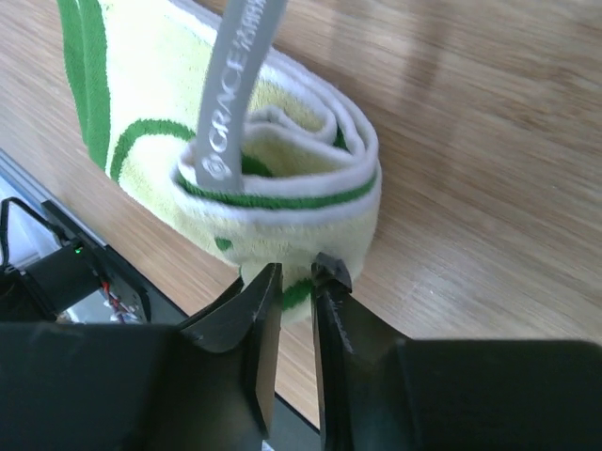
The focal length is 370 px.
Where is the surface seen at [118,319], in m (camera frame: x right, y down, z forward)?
(-0.244, 0.125, 0.483)

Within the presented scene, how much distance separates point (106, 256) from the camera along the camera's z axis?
0.40 metres

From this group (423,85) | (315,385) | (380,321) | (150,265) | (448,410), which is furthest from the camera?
(150,265)

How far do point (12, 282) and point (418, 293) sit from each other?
0.39 m

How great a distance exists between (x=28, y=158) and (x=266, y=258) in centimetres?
42.5

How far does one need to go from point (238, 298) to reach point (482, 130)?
8.3cm

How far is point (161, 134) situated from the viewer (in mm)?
176

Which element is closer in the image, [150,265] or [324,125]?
[324,125]

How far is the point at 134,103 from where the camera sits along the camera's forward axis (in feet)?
0.59

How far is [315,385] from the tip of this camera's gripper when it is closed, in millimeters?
139

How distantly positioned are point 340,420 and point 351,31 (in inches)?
4.16

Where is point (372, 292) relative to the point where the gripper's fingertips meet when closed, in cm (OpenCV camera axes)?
(3.4, 1.3, 1.8)

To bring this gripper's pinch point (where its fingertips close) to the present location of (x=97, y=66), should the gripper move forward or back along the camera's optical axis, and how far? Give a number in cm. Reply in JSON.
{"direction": "forward", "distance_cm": 3.6}

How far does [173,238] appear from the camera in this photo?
0.906ft

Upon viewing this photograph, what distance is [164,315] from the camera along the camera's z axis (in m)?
0.39

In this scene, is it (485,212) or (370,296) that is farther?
(370,296)

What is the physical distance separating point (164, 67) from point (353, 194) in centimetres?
10.5

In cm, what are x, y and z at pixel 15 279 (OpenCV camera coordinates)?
(-28.3, 5.4, 35.9)

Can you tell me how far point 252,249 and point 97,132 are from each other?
5.86 inches

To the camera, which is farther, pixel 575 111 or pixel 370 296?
pixel 370 296

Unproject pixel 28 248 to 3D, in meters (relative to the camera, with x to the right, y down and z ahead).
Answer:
(-0.495, 0.042, 0.658)

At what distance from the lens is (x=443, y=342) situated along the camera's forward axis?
0.03 metres

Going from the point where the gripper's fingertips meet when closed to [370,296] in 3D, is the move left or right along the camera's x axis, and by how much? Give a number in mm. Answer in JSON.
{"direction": "right", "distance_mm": 34}

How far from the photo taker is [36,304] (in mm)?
373

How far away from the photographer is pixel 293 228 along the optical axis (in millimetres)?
113

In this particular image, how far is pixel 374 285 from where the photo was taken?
0.16 meters

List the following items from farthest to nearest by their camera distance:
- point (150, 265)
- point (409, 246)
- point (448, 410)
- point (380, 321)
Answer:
1. point (150, 265)
2. point (409, 246)
3. point (380, 321)
4. point (448, 410)
